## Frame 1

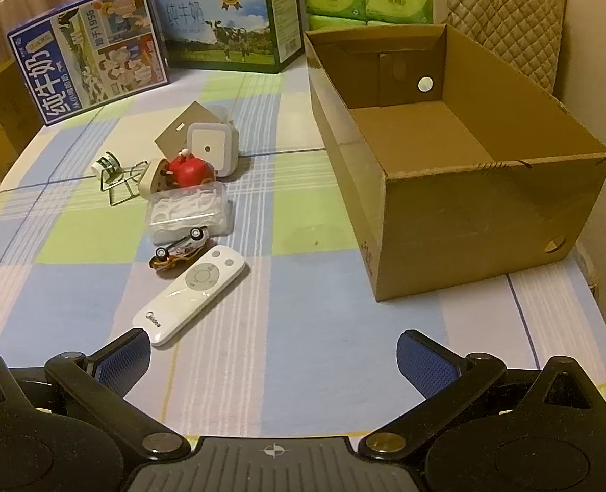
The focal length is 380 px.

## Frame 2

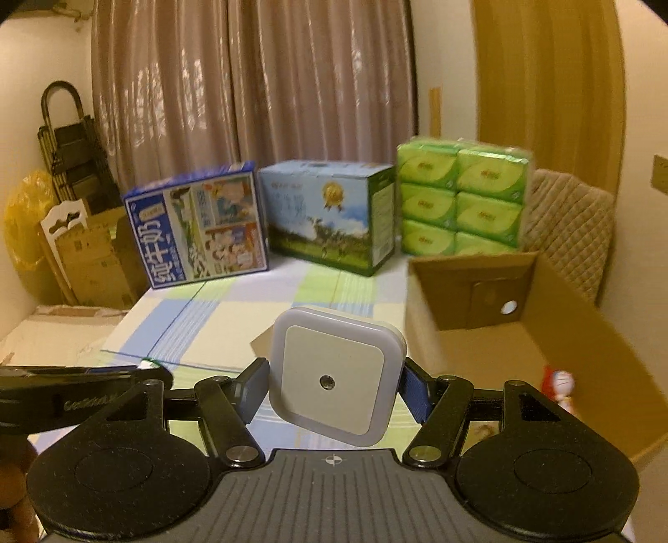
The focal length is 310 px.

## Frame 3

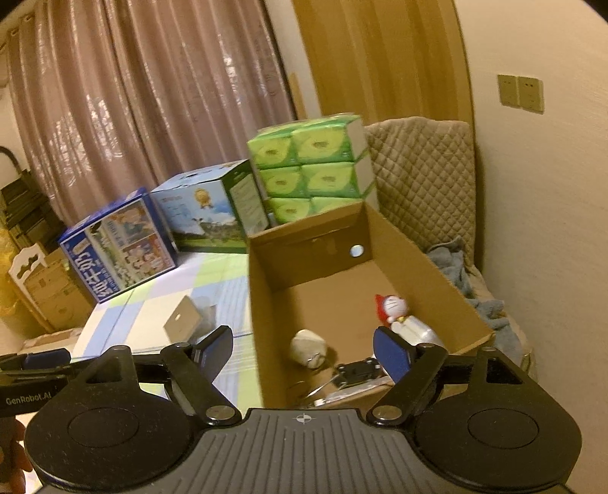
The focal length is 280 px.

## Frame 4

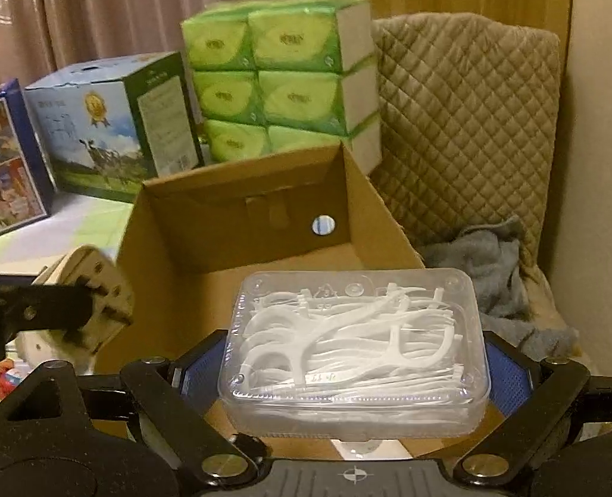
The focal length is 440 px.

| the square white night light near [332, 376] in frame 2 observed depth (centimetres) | 12.2 |
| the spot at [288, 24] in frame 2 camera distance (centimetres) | 109.4 |
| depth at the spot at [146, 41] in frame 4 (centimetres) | 137.6 |
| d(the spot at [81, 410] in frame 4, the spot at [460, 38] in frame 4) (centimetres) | 74.7 |
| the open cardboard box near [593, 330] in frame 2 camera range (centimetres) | 27.1 |
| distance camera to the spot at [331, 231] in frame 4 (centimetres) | 49.7 |
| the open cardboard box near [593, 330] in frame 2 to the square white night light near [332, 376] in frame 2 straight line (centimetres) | 34.1 |
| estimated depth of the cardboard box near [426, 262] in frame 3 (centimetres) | 31.1 |
